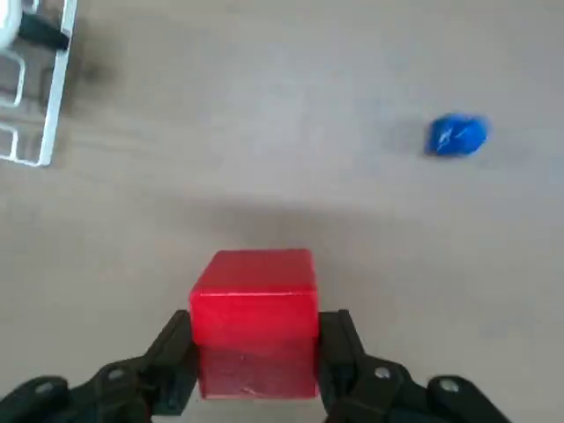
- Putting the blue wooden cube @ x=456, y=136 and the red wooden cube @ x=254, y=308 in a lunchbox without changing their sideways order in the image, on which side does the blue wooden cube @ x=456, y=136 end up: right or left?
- right
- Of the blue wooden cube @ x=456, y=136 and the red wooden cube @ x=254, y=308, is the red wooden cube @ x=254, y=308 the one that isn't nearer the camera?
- no
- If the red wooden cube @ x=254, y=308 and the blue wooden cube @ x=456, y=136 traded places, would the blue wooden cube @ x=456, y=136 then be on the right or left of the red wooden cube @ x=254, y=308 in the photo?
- left
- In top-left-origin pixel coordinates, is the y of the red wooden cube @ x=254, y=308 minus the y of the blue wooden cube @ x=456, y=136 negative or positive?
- positive
